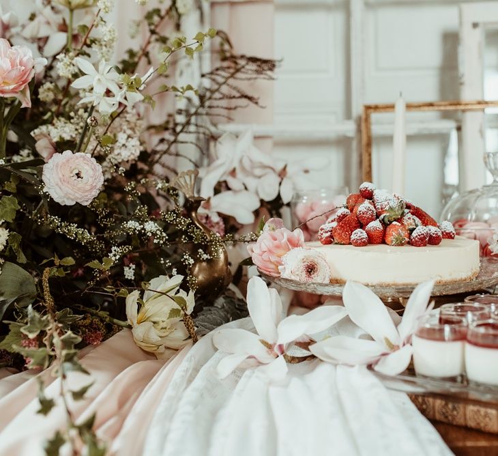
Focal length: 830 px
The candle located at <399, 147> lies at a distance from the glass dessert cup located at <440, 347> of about 1.8 ft.
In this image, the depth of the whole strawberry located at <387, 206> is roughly 3.7 ft.
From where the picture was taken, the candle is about 4.7 ft away.
